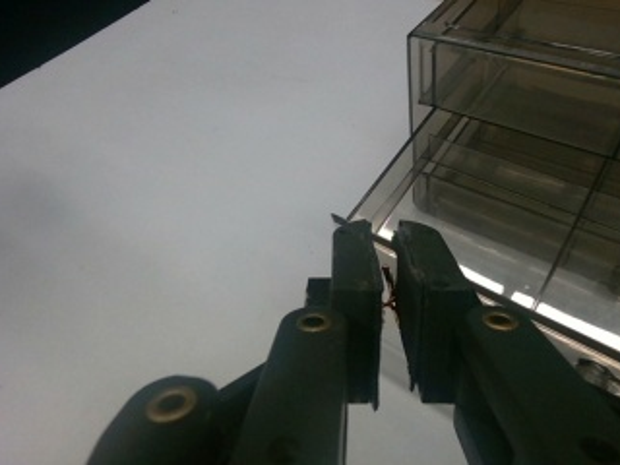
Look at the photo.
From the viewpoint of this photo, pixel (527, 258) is 20.1 centimeters away.
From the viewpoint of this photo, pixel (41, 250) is 28.2 centimeters away.
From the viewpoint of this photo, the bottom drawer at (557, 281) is 19.1 centimeters away.
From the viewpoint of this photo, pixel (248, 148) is 30.1 centimeters away.
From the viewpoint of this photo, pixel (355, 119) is 29.7 centimeters away.
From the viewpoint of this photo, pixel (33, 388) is 22.1 centimeters away.
